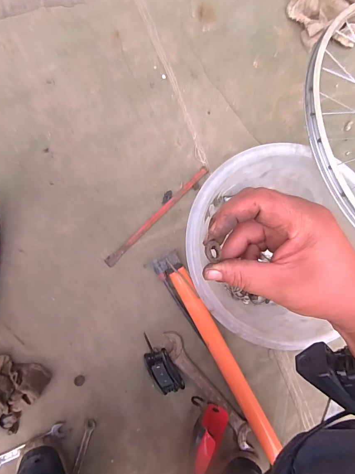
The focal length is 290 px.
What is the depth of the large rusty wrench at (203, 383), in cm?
56.5
